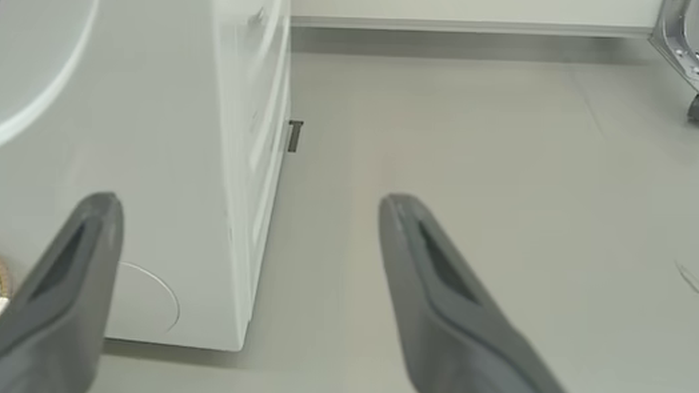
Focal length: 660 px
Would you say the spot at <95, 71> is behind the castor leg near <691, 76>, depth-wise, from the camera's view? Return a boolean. False
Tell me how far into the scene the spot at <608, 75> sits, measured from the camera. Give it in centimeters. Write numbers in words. One hundred eleven centimetres.
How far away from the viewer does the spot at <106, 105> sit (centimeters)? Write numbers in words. Forty-three centimetres.
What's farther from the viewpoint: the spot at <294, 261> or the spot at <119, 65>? The spot at <294, 261>.
